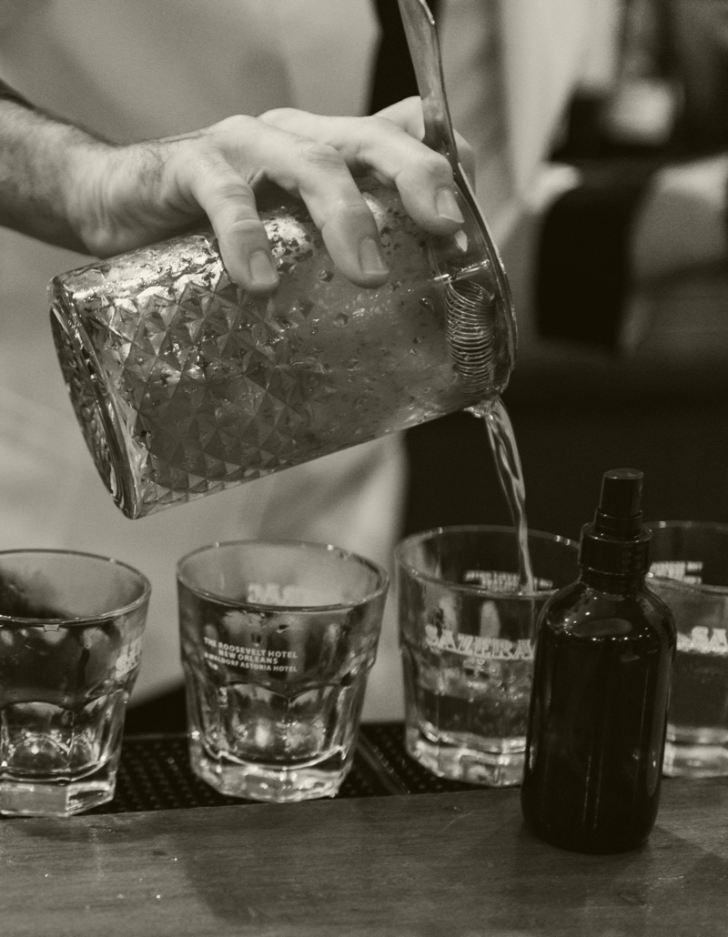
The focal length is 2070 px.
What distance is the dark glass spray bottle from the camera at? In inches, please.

30.2 inches

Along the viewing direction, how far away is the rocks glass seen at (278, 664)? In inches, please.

31.5 inches

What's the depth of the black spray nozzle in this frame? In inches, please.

29.7 inches

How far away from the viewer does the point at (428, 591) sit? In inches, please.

33.1 inches

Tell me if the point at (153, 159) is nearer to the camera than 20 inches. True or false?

false

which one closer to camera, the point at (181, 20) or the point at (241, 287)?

the point at (241, 287)

